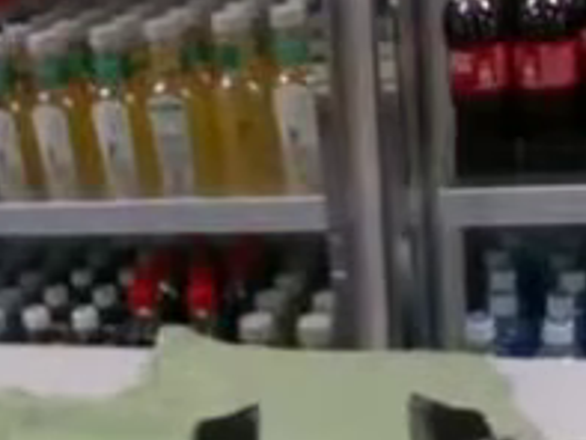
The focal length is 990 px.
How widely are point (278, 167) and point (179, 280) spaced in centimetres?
22.0

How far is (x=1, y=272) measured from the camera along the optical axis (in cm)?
139.1

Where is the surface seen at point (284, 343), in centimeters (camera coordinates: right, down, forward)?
(-1.0, 14.2, 113.6)

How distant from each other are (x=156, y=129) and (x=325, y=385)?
0.657 meters

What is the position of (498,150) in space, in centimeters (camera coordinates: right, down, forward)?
(21.0, -7.1, 100.5)

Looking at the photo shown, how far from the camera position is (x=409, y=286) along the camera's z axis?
1006 millimetres

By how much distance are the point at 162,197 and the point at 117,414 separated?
654mm

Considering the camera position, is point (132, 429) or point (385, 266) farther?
point (385, 266)

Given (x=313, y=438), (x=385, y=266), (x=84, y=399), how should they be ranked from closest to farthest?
1. (x=313, y=438)
2. (x=84, y=399)
3. (x=385, y=266)

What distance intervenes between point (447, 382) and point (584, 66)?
1.922ft

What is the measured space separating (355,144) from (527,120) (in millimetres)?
195

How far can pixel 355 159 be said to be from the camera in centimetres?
91.9

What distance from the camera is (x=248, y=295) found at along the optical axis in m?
1.191

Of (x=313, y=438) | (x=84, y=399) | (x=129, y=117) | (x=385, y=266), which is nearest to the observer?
(x=313, y=438)

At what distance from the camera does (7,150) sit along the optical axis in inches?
45.56

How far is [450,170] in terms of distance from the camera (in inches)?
40.10

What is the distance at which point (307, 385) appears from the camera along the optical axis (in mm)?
486

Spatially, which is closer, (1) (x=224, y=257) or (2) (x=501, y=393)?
(2) (x=501, y=393)

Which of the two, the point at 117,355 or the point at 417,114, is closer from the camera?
the point at 117,355

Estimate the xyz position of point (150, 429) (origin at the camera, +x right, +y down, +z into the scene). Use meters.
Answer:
(-0.067, 0.098, 0.462)

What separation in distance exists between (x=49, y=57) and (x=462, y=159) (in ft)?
1.569

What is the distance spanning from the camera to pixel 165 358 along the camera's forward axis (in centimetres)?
53.1

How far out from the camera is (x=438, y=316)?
1.045 meters
